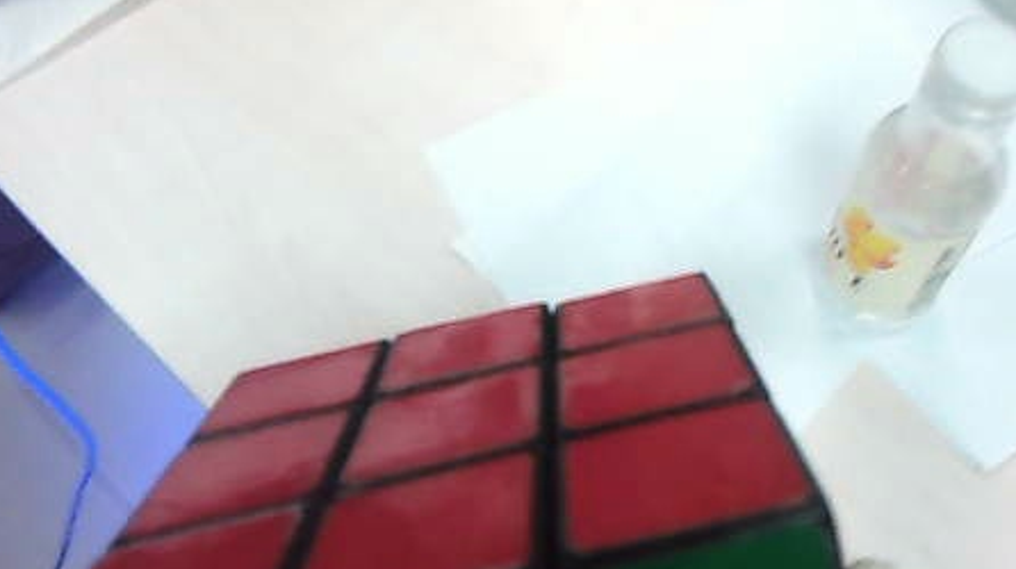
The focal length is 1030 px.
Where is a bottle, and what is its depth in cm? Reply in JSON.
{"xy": [916, 203], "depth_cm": 45.6}
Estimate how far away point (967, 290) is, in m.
0.570
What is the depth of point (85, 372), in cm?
133.6
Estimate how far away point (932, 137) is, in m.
0.435
